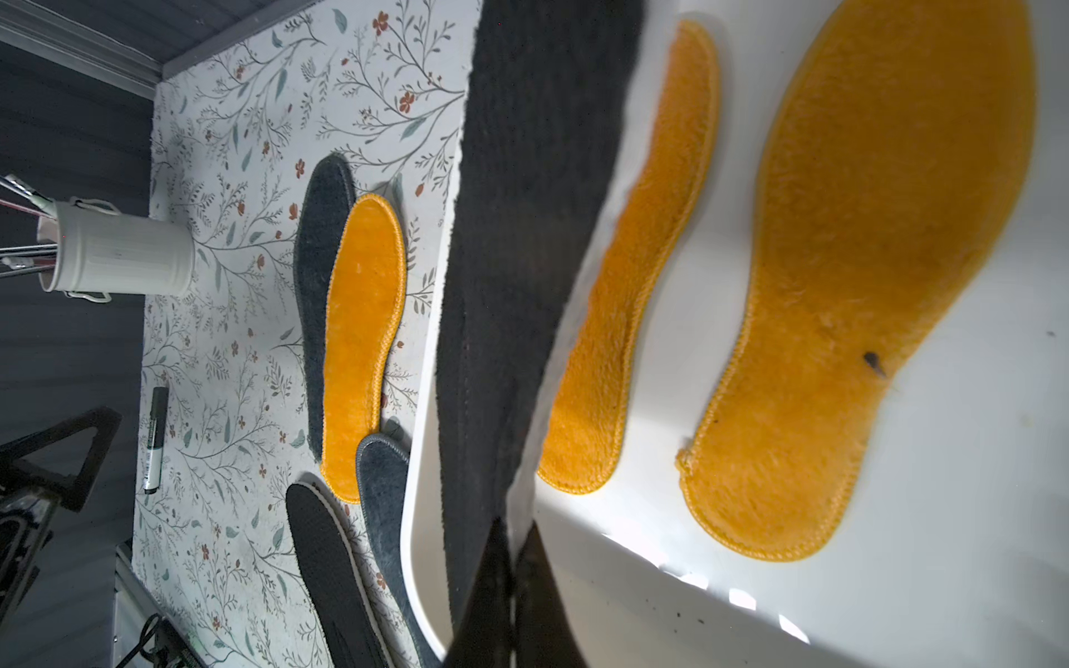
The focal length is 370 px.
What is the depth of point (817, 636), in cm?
16.2
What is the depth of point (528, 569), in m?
0.07
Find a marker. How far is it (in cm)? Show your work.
Location: (157, 418)
Edges: (149, 494), (160, 386)
Size in the image = sqrt((160 - 149)^2 + (494 - 386)^2) = 109 px
Actual size ≈ 14.4 cm
Depth = focal length * actual size / size in the image = 370 * 14.4 / 109 = 48.9 cm
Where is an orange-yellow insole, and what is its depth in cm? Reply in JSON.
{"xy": [900, 145], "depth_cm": 14.0}
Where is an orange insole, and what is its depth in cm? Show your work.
Location: (365, 298)
Edges: (328, 485), (385, 200)
Size in the image = sqrt((385 - 328)^2 + (485 - 200)^2) = 291 px
Actual size ≈ 22.7 cm
Depth = focal length * actual size / size in the image = 370 * 22.7 / 291 = 28.9 cm
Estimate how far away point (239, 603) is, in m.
0.42
